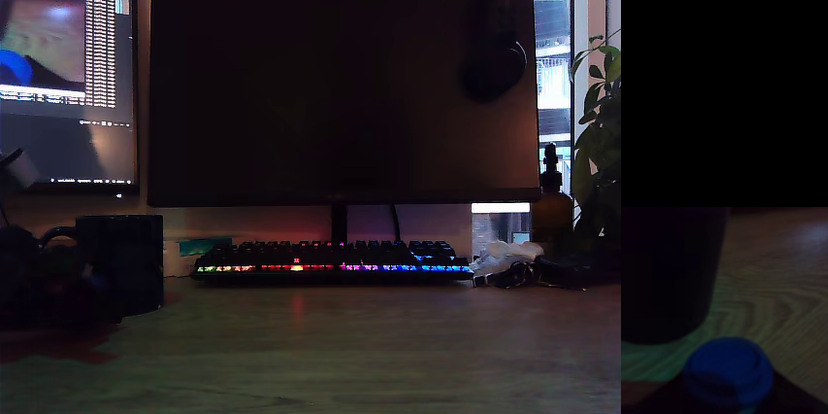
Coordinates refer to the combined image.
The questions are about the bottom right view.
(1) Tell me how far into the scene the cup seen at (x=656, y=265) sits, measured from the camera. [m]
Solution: That's 0.095 metres.
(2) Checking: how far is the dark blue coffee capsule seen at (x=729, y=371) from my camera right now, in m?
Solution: 0.084 metres.
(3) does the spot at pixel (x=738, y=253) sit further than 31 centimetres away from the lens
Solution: no
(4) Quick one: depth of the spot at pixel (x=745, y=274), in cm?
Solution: Depth: 18.8 centimetres.
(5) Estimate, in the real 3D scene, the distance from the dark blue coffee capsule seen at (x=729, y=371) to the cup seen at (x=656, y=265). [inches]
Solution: Around 2.1 inches.
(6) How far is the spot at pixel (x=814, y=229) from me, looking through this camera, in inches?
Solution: The camera is 10.1 inches from the spot at pixel (x=814, y=229).
